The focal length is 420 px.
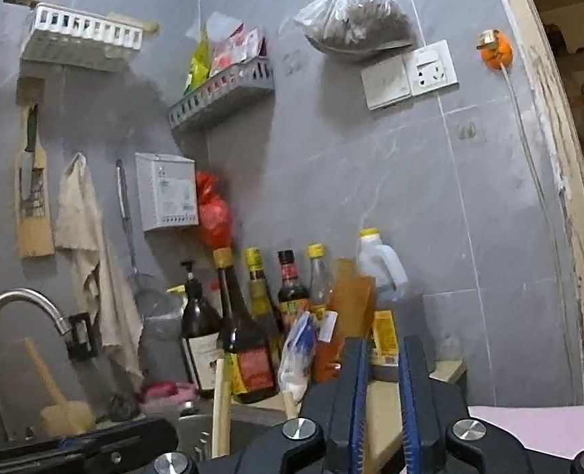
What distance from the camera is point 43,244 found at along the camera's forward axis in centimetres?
66.3

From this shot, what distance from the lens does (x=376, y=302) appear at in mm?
637

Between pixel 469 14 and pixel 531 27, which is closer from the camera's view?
pixel 531 27

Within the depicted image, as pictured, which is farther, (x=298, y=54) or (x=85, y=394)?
(x=298, y=54)

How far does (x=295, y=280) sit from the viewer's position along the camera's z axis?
811 mm

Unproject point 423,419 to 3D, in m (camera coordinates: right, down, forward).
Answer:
(0.026, 0.039, 0.078)

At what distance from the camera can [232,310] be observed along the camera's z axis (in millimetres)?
712

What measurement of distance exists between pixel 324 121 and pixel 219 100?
23.4 centimetres

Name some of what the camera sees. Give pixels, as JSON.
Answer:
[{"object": "flat wooden spatula", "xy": [370, 439]}]

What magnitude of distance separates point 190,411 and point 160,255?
338mm

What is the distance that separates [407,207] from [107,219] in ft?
1.911

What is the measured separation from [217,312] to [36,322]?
360 millimetres

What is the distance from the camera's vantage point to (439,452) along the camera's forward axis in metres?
0.069

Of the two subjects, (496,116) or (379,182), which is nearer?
(496,116)

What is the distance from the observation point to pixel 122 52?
74.7 cm

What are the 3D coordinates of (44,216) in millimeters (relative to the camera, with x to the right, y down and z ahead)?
(-466, -38, 671)

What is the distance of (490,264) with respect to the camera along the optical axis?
61.1 cm

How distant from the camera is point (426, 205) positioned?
2.207 ft
